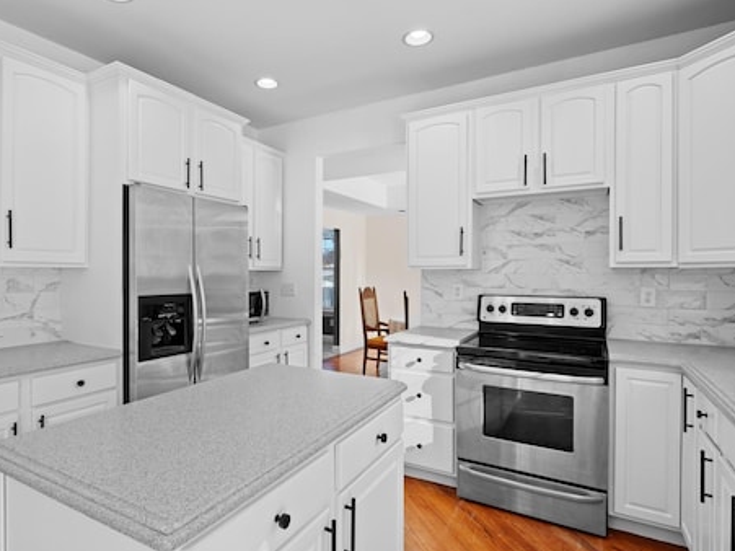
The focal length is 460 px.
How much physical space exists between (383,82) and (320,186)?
1091 millimetres

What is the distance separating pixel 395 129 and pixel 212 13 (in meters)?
1.66

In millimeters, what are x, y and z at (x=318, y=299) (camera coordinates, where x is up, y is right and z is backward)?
(-205, -442, -4006)

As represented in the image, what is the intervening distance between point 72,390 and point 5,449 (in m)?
1.28

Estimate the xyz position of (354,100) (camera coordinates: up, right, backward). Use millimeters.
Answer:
(1365, -118, -3607)

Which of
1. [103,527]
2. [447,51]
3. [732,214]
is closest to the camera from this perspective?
[103,527]

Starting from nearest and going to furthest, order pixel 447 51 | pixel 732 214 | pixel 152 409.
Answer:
pixel 152 409 → pixel 732 214 → pixel 447 51

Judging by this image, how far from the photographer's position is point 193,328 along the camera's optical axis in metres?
2.66

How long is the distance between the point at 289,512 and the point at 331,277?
680 centimetres

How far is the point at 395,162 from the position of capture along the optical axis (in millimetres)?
4926

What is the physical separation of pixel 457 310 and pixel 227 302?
163 cm

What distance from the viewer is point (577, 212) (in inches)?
121

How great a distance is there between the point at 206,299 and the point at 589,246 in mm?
2407

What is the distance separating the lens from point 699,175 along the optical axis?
8.02 feet

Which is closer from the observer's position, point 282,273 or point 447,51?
point 447,51

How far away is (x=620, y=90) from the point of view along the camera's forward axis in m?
2.66

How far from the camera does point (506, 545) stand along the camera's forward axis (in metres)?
2.38

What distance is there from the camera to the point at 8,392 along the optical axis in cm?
188

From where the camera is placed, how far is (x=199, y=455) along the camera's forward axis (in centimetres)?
101

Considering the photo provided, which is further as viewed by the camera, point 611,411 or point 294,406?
point 611,411

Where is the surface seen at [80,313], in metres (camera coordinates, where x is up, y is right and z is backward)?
(-0.22, -1.65, -2.53)

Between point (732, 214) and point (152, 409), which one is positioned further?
point (732, 214)

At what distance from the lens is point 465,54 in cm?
292
